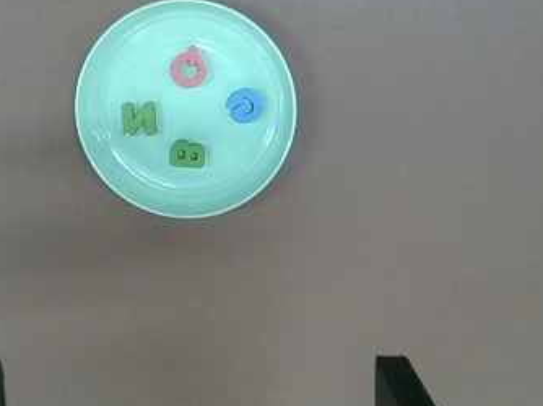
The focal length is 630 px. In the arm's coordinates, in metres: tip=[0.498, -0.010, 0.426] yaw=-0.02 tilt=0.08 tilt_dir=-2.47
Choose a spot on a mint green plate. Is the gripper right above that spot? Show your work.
Mint green plate: at (186, 93)
Spot straight below the gripper: (244, 127)
Gap right in the picture ≈ -0.054 m
Gap up in the picture ≈ 0.032 m
Picture right, in the arm's axes = (cos(yaw), sin(yaw)) = (cos(-0.02), sin(-0.02)) = (1.000, -0.020)
Picture up, in the arm's axes = (-sin(yaw), cos(yaw)) = (0.020, 1.000)
Move = gap right × picture right + gap up × picture up = -0.054 × (1.000, -0.020) + 0.032 × (0.020, 1.000) = (-0.053, 0.033) m
Target = tip + move = (0.498, -0.010) + (-0.053, 0.033) = (0.445, 0.023) m
Length of the move = √((-0.053)² + 0.033²) = 0.062 m
Lined up (within 0.02 m)? 0.062 ≥ 0.02, so no
